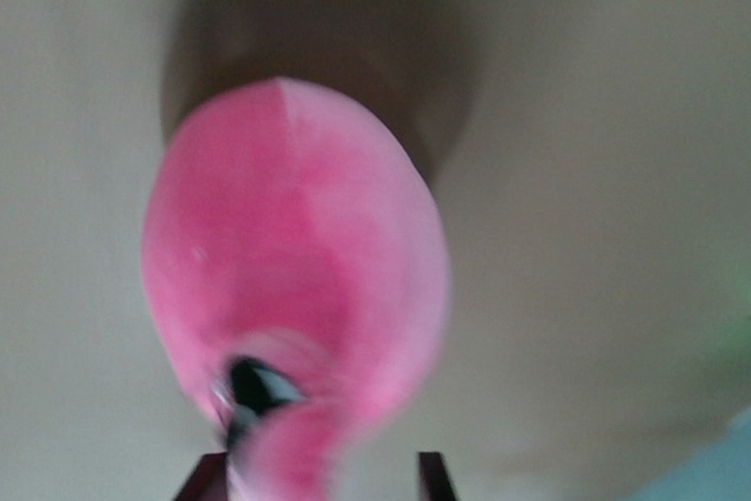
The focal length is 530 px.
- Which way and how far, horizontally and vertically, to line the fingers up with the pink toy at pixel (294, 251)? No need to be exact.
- Move the gripper 0 in left and 3 in up.
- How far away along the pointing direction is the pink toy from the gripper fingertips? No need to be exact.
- The pink toy: 2 in.
